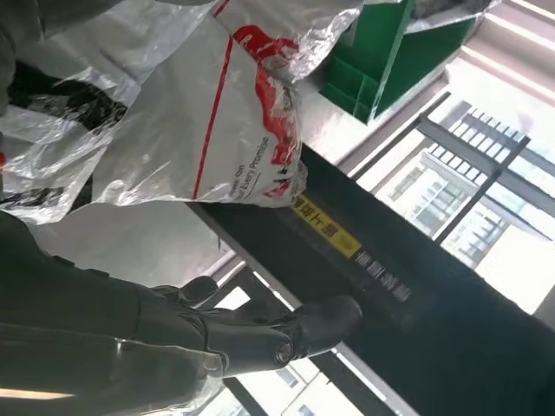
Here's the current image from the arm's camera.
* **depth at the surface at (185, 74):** 26.2 centimeters.
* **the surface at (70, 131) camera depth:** 18.0 centimeters.
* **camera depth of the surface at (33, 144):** 17.2 centimeters.
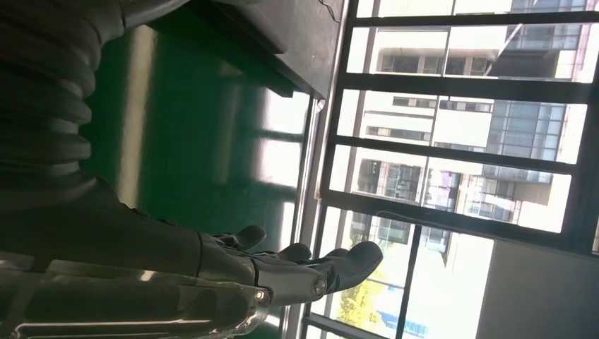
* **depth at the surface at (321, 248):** 317.7 centimeters.
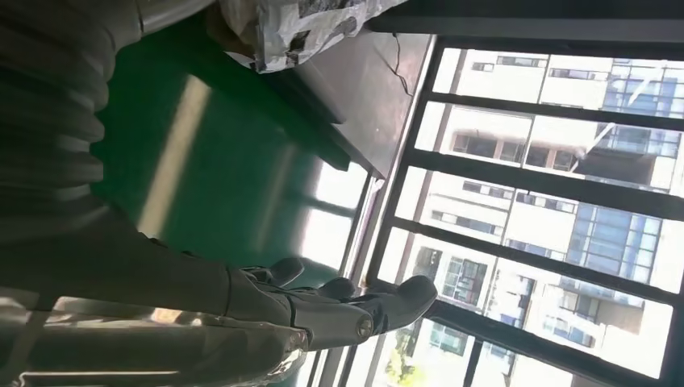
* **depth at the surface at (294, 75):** 38.7 centimeters.
